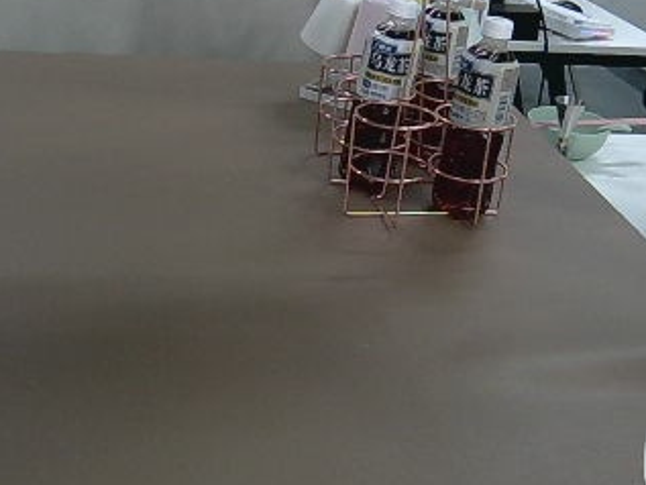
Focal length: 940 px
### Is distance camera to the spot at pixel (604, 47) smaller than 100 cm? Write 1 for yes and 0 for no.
0

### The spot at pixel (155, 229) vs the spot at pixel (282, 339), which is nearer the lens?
spot at pixel (282, 339)

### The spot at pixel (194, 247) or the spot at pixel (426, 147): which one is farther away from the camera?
spot at pixel (426, 147)

